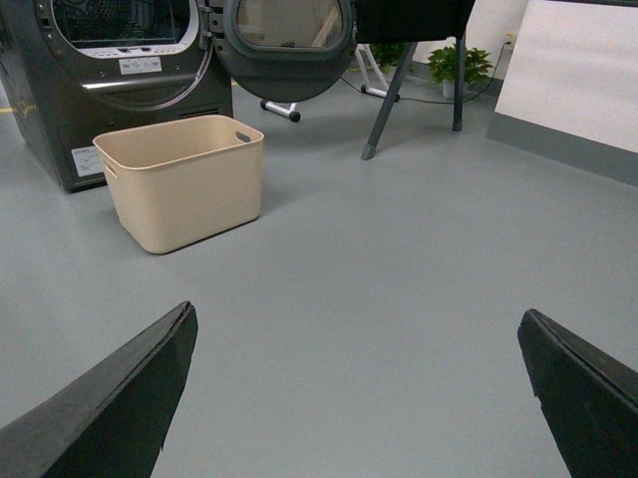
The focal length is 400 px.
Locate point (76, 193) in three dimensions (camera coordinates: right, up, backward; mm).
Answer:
(-769, 162, -1253)

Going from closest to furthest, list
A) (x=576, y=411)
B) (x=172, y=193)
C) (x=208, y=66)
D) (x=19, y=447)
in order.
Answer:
(x=19, y=447) < (x=576, y=411) < (x=172, y=193) < (x=208, y=66)

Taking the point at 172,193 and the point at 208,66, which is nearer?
the point at 172,193

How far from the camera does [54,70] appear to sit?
1.053 metres

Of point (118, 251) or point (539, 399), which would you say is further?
point (118, 251)

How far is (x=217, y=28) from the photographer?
3.926 feet

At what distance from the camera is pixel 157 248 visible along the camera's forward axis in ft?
3.248

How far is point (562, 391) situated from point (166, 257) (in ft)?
3.298

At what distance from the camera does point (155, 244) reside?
0.982 m

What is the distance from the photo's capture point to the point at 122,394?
2.72 inches

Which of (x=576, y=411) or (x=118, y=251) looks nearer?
(x=576, y=411)

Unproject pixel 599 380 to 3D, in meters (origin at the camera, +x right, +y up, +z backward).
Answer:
(0.053, -0.026, -0.074)

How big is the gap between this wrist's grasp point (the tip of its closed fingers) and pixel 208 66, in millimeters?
1374

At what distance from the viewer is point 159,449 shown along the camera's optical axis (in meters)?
0.085

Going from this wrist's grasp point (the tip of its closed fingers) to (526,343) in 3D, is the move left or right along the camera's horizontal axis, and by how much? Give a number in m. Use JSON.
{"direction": "right", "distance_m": 0.043}

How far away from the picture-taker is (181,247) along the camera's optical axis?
103.0 cm

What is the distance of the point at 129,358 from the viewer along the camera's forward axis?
7.6 centimetres

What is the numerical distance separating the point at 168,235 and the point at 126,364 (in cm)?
96.9

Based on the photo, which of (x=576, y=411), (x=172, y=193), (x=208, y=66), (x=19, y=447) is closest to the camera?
(x=19, y=447)

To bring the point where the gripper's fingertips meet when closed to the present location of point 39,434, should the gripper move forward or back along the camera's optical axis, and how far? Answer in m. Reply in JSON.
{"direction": "back", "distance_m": 0.043}

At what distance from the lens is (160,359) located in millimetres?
81

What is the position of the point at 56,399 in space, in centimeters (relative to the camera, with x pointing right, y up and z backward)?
(-4.4, -2.6, -6.7)

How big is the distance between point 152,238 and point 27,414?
0.979 metres

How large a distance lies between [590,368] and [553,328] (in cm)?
1.4

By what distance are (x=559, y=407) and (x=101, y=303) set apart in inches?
36.18

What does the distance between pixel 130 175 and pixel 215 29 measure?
1.991ft

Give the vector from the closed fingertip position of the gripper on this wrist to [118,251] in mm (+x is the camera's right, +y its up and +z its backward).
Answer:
(-519, 1, -904)
